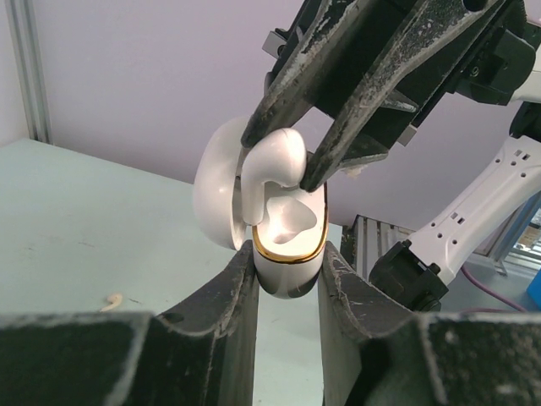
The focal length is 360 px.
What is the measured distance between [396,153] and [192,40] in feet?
1.443

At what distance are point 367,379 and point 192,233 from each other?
601 mm

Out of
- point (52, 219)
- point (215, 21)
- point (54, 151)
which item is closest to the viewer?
point (52, 219)

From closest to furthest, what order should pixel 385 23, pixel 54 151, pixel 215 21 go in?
pixel 385 23 < pixel 215 21 < pixel 54 151

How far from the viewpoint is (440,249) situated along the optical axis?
0.414 meters

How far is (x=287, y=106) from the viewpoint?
0.309 feet

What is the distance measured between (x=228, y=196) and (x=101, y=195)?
654 millimetres

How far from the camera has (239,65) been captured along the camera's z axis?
0.680 m

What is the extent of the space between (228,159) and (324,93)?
0.066m

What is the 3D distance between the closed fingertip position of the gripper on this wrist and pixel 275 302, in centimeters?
41.0

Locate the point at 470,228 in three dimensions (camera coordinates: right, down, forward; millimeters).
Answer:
(233, 30, 406)

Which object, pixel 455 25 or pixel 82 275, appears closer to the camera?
pixel 455 25

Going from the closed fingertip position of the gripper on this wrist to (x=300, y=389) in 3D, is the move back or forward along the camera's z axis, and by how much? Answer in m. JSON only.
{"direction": "forward", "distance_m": 0.280}

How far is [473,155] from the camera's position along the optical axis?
0.664 m

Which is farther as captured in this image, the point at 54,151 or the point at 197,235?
the point at 54,151

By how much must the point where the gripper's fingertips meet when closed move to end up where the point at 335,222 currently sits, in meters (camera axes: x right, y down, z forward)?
(0.136, 0.024, 0.651)

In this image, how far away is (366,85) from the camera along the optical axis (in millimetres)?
97

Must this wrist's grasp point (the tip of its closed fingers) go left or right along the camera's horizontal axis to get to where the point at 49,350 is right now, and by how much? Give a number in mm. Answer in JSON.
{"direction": "left", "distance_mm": 29}

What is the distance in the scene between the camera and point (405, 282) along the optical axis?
422mm

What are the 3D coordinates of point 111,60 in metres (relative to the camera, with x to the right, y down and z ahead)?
(-0.310, -0.278, 0.731)

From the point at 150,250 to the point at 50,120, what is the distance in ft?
1.516

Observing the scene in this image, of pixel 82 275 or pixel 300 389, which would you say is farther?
pixel 82 275

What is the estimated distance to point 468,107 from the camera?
62.5 cm

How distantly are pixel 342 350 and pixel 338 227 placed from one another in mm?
674

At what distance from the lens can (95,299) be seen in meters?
0.491

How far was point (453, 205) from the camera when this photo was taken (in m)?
0.431

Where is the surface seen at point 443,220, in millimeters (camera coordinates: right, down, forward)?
(211, 21, 429)
